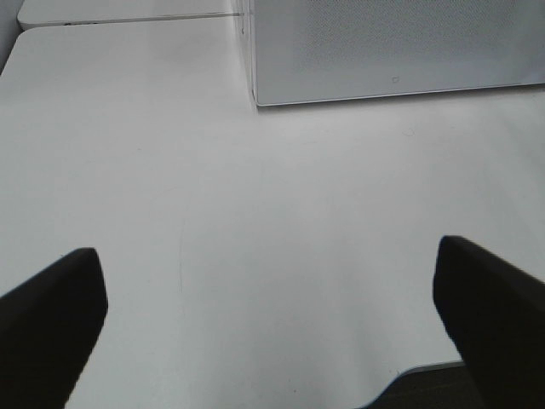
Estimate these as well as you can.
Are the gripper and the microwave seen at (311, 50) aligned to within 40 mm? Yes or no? No.
